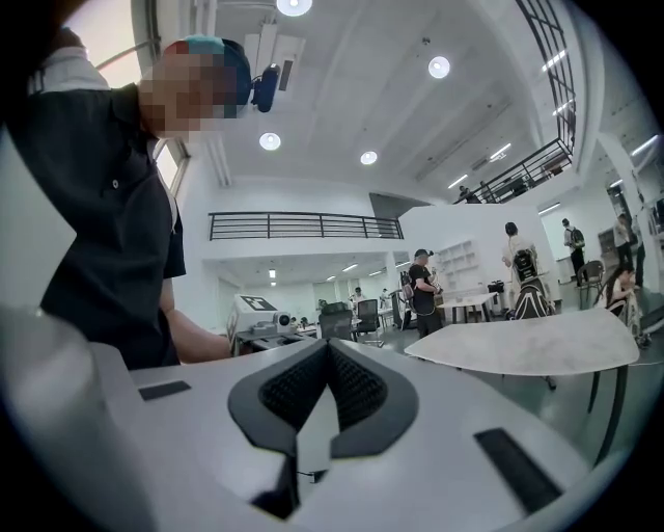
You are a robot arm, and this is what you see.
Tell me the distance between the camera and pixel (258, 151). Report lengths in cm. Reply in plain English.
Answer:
Pixel (258, 151) is at a depth of 414 centimeters.
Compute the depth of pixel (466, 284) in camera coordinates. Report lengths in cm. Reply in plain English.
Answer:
Looking through the camera, pixel (466, 284) is about 330 centimeters away.
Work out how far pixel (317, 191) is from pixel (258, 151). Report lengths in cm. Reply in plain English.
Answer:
A string stretched from pixel (317, 191) to pixel (258, 151) would measure 237 centimeters.
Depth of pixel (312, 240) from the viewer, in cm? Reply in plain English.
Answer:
The distance between the camera and pixel (312, 240) comes out to 420 centimeters.
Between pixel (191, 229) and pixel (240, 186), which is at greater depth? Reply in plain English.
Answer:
Between pixel (240, 186) and pixel (191, 229), the one that lies farther from the camera is pixel (240, 186).
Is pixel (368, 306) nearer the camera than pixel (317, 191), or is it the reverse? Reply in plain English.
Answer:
From the camera's viewpoint, the closer of pixel (368, 306) and pixel (317, 191) is pixel (368, 306).
